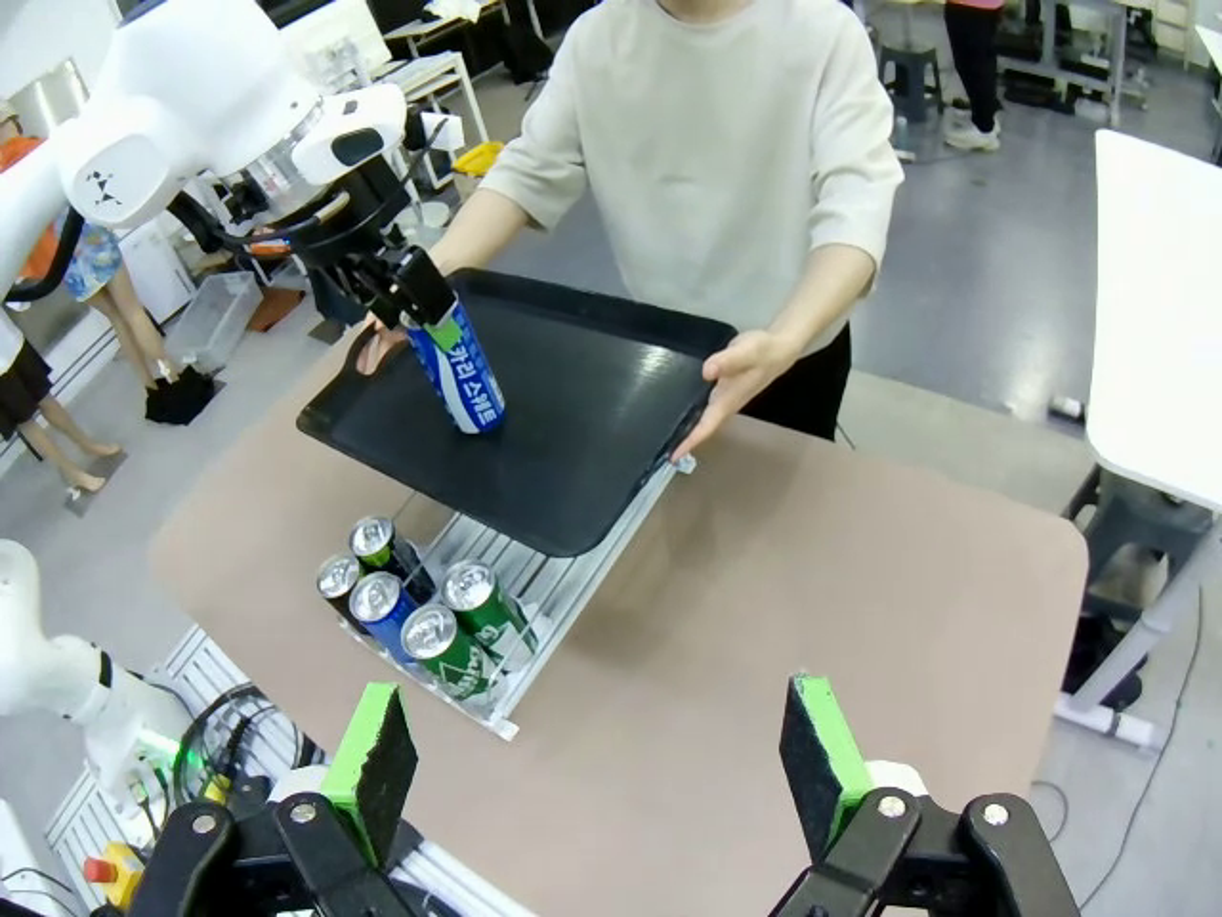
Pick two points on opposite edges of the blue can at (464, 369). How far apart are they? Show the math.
True size ≈ 5.1 cm
Edges: (431, 384), (485, 360)
Apparent size = √((485 − 431)² + (384 − 360)²) = 59 px
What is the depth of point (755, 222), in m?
0.77
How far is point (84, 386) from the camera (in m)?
3.40
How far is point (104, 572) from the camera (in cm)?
225.6
